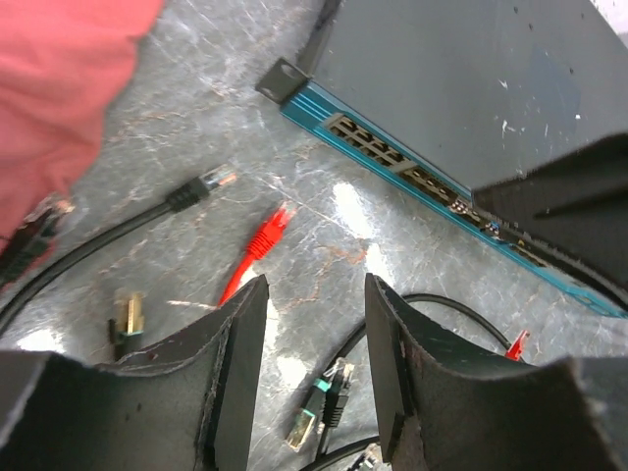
| fingertips → the red plug at <269, 235> | 9.7 cm |
| the red cloth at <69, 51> distance from fingertips | 15.2 cm |
